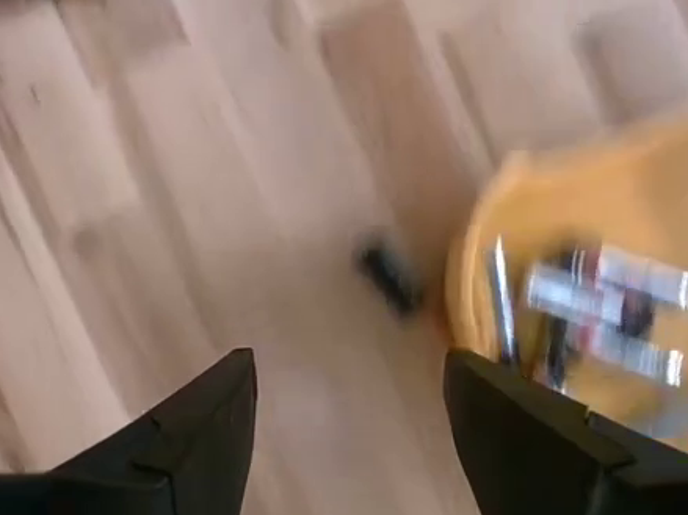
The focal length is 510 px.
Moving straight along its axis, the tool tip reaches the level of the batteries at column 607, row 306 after 85 millimeters.
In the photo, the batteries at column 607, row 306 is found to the right of the gripper.
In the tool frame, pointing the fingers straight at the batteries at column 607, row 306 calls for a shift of 104 millimeters to the right and 22 millimeters down.
